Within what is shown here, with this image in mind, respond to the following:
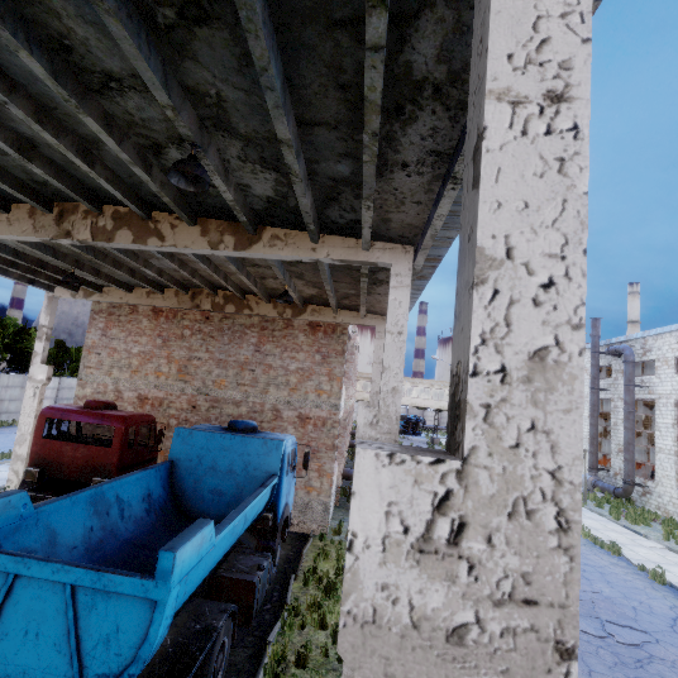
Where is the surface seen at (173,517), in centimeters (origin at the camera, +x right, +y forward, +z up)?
(-375, 897, -405)

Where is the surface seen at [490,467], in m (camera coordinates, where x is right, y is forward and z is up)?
(0.51, 1.43, -0.44)

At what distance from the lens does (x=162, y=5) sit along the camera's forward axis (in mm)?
3428

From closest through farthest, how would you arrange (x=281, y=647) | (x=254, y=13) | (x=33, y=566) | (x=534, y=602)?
(x=534, y=602), (x=254, y=13), (x=33, y=566), (x=281, y=647)

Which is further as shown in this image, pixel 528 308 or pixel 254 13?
pixel 254 13

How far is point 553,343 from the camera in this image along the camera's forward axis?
1.48 meters

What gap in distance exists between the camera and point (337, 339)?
15422 millimetres

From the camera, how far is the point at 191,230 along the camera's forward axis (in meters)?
8.01

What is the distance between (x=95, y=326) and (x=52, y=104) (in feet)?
41.8

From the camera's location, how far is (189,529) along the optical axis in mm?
4705

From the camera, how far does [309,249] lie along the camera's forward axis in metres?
7.84

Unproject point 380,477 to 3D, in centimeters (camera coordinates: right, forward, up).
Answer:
(14, 144, -49)

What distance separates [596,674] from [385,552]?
10.7m

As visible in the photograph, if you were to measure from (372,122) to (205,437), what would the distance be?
8.33m

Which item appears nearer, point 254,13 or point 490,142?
point 490,142

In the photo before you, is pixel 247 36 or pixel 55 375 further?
pixel 55 375

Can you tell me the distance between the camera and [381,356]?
47.6 ft

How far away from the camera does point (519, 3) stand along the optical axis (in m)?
1.67

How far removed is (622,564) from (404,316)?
15.0 metres

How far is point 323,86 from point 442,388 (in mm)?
50795

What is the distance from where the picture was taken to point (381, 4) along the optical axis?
9.39 ft

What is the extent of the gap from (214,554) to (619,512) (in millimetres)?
24595

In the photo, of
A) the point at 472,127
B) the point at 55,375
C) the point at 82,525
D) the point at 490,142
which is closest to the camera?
the point at 490,142
